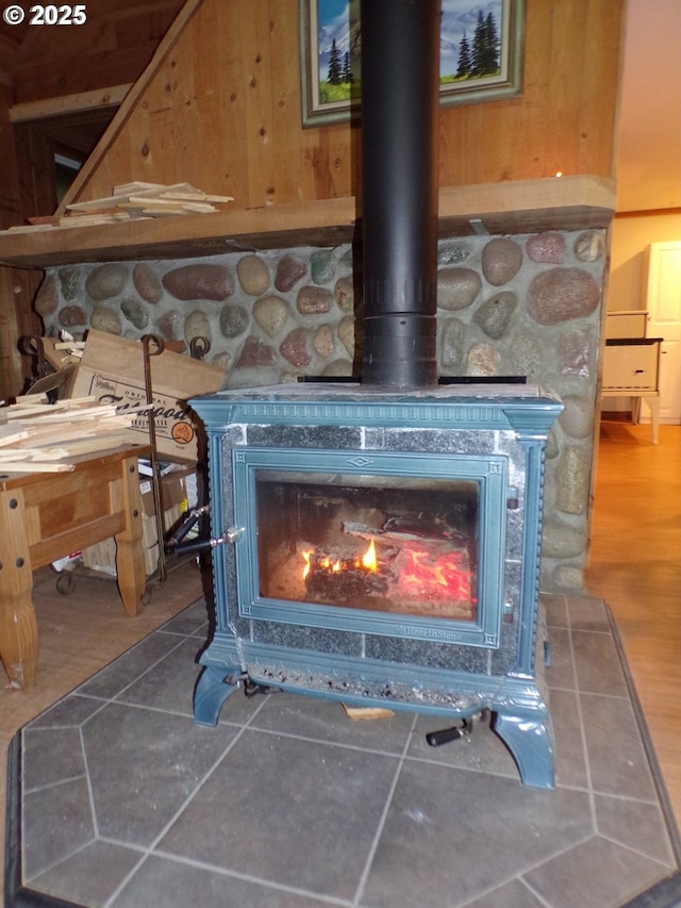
Euclidean the stove door latch at pixel (x=204, y=543)–the cardboard box at pixel (x=129, y=390) ... 2.6 feet
deeper of the stove door latch at pixel (x=204, y=543) and the cardboard box at pixel (x=129, y=390) ... The cardboard box
depth of the burning log at pixel (x=345, y=576) ... 5.1 feet
